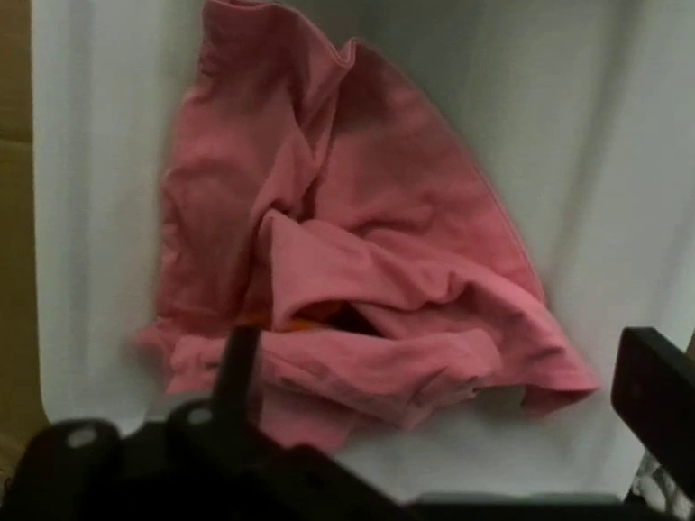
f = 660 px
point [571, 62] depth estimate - 32.4 cm.
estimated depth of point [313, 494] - 8.8 cm.
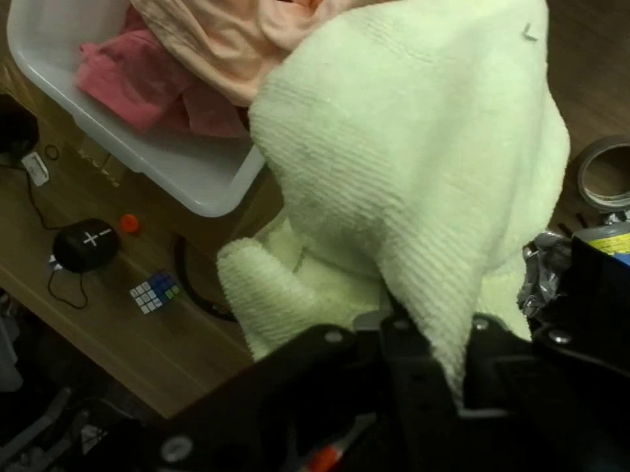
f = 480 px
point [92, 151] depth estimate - 58.4 cm.
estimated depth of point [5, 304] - 172.6 cm.
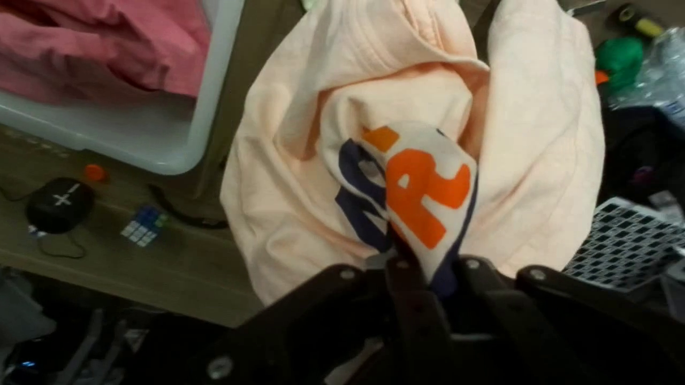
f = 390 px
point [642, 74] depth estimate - 58.3 cm.
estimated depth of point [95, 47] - 28.6 cm.
